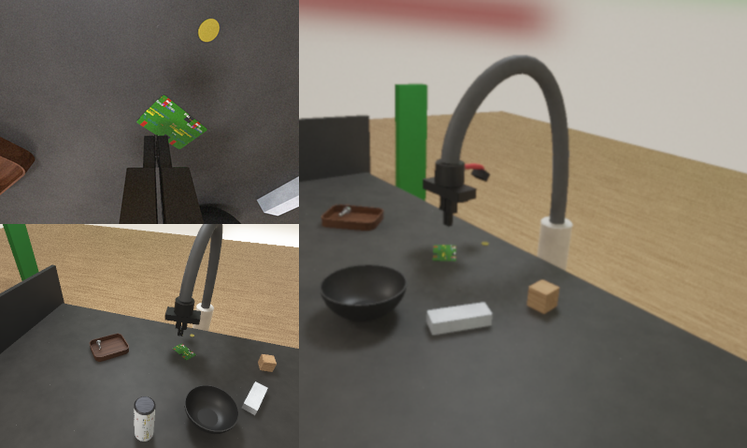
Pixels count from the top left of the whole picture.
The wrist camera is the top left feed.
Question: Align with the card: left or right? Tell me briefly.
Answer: My answer: right.

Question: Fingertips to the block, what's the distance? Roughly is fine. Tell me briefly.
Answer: That's about 33 centimeters.

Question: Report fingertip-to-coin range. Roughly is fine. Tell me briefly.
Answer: That's about 11 centimeters.

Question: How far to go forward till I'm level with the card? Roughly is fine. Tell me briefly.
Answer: Close to 6 centimeters.

